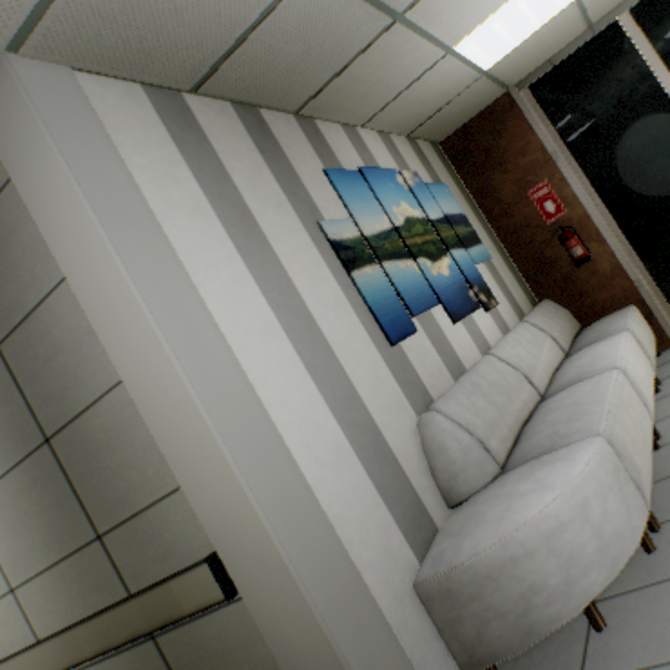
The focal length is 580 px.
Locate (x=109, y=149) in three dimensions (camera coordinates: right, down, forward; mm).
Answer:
(-944, -802, 2544)

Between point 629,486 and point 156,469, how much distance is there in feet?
7.10

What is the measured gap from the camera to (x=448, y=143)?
6.50 m

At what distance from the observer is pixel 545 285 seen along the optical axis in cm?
631

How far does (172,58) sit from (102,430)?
5.87ft

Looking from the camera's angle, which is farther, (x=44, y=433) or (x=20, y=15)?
(x=44, y=433)

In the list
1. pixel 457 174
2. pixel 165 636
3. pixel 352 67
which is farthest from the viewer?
pixel 457 174

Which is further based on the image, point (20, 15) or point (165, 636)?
point (165, 636)

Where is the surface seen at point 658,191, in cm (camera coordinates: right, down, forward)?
(342, -152, 564)

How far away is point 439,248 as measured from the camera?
190 inches

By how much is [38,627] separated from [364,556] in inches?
69.2

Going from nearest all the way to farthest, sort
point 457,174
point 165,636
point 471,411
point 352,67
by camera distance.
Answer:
point 165,636 < point 471,411 < point 352,67 < point 457,174

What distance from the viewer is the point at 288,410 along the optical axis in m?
2.62

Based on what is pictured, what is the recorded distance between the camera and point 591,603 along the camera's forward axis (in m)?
2.50

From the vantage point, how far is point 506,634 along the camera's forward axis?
8.07 ft

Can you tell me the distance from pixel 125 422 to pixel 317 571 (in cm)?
98

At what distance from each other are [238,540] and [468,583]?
0.98 m

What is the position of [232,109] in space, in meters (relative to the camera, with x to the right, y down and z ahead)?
(-0.60, -1.38, 3.51)

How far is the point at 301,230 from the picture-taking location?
3.41m

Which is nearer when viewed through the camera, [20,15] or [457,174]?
[20,15]

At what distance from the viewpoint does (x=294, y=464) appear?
8.03 ft

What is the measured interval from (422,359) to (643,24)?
14.8 ft

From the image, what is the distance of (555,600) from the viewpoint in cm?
243
